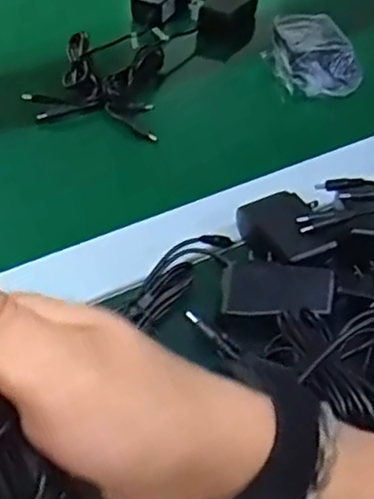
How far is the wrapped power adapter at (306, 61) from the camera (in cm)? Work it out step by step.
Edge pixels: (261, 55), (356, 55)
Physical size ≈ 9.3 cm
Size in pixels = 356 - 261 = 95 px
Focal length ≈ 690 px
Depth = focal length * physical size / size in pixels = 690 * 9.3 / 95 = 67.5 cm
